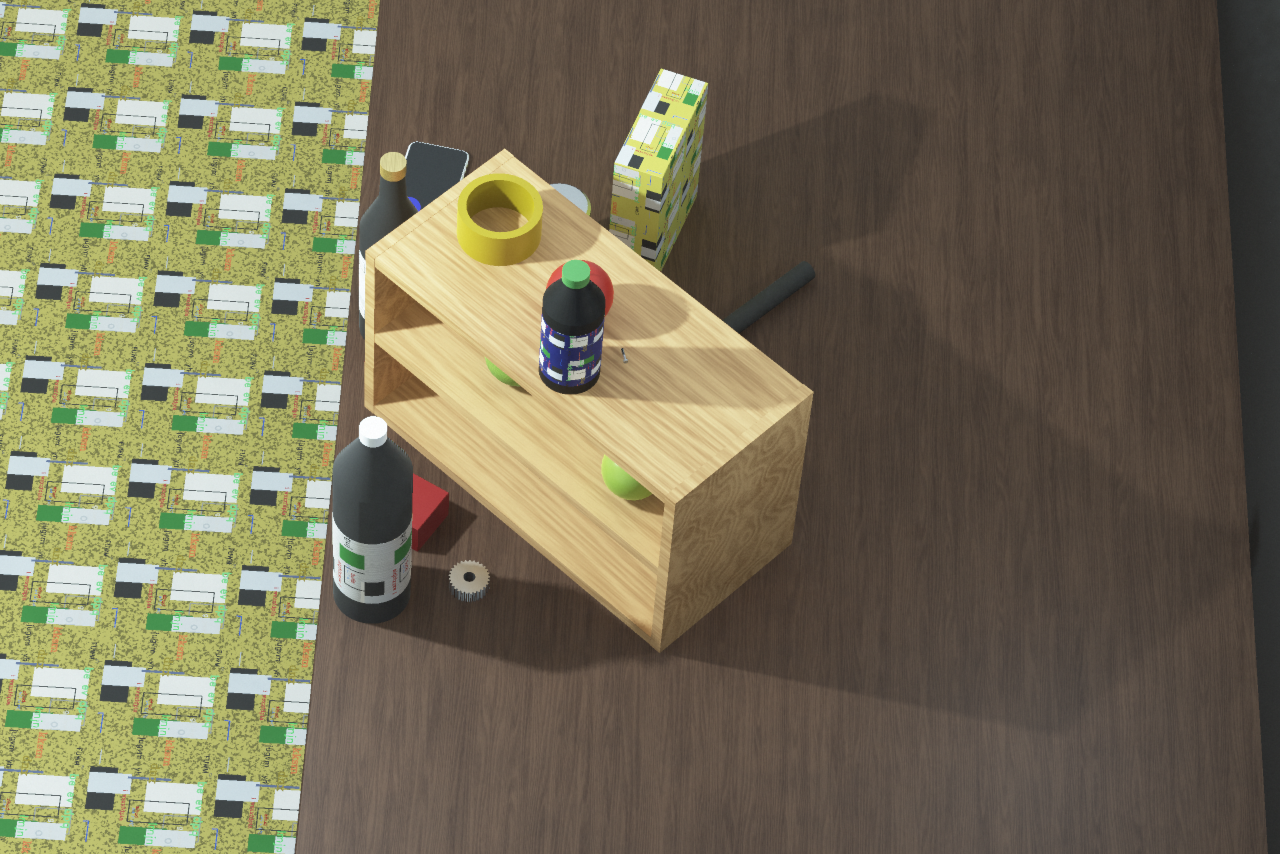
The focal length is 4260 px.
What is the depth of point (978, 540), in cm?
492.8
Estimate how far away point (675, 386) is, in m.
4.67
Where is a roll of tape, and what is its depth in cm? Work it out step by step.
Position in the image: (502, 197)
Opposite edges: (500, 173), (500, 265)
Apparent span = 265 − 173 = 92 px
Real span ≈ 10.8 cm
Depth = focal length × real span ÷ apparent span = 4260 × 10.8 ÷ 92 = 500.1 cm
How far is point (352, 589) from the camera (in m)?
4.77
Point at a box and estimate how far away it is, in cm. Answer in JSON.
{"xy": [659, 167], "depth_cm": 496.5}
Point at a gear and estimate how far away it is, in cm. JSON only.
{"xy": [469, 574], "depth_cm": 484.5}
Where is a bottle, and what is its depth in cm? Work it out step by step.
Position in the image: (572, 331)
Opposite edges: (541, 325), (603, 329)
Apparent span = √((603 − 541)² + (329 − 325)²) = 62 px
Real span ≈ 6.8 cm
Depth = focal length × real span ÷ apparent span = 4260 × 6.8 ÷ 62 = 467.2 cm
